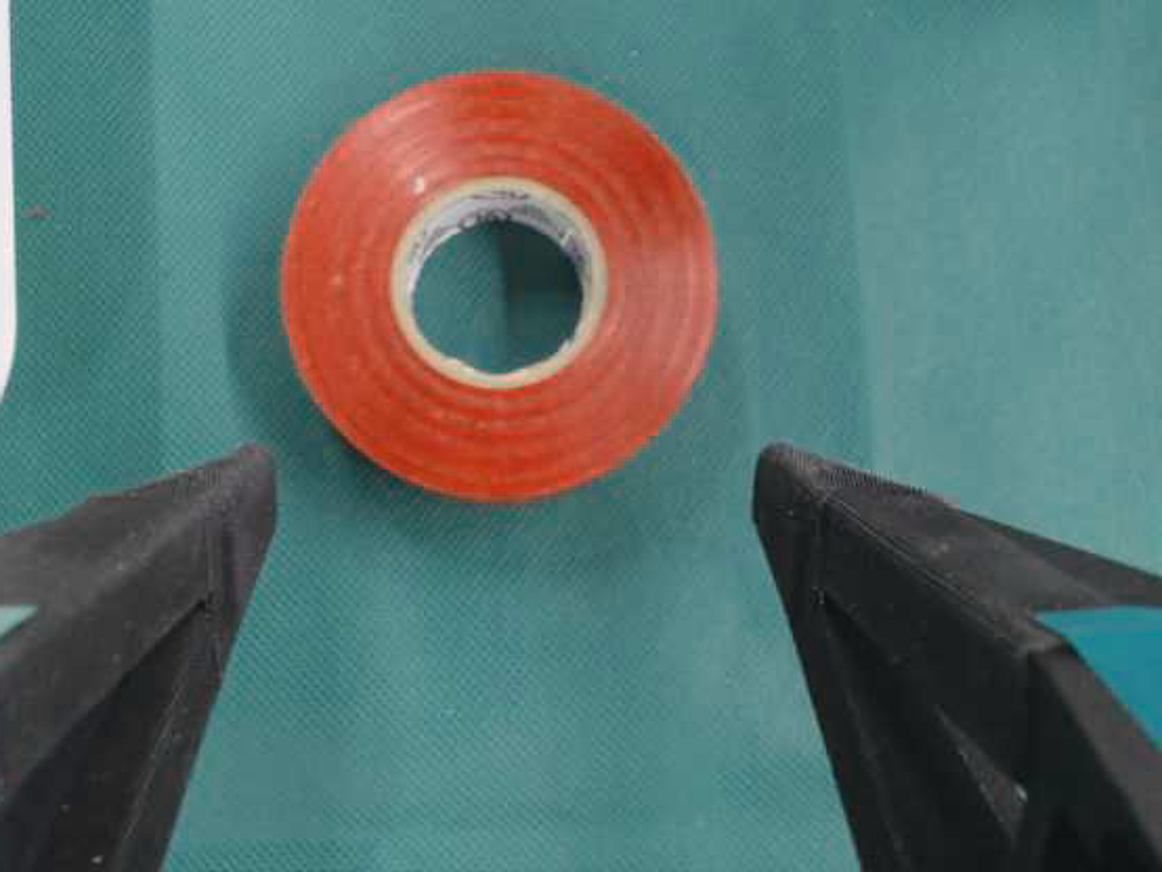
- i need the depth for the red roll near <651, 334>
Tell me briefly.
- 0.225 m or so.
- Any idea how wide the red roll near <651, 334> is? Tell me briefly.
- My estimate is 0.074 m.
